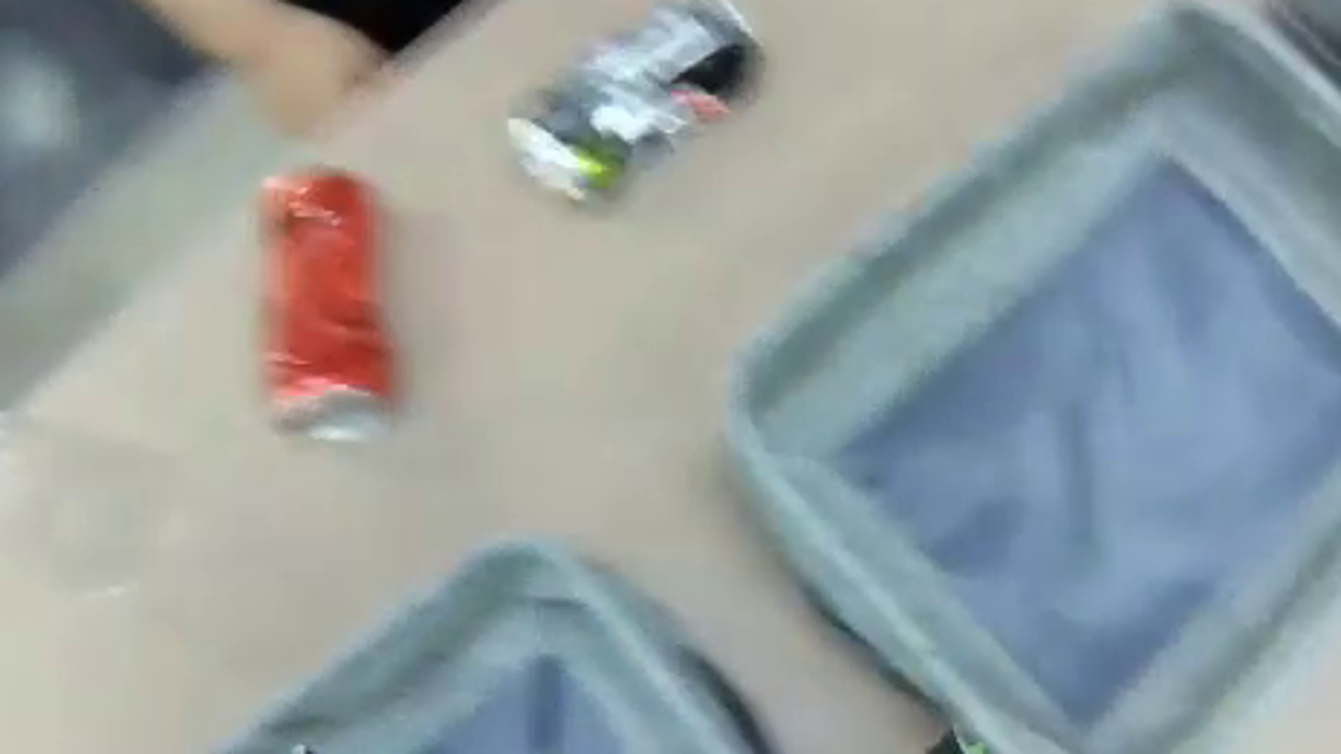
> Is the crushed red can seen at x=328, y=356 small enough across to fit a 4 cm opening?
No.
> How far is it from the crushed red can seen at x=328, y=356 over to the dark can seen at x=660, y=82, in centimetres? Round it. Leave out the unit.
20
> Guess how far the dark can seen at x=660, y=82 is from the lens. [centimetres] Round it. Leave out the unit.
45
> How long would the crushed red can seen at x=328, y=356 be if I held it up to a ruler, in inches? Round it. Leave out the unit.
5
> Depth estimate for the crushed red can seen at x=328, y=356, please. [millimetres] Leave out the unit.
459
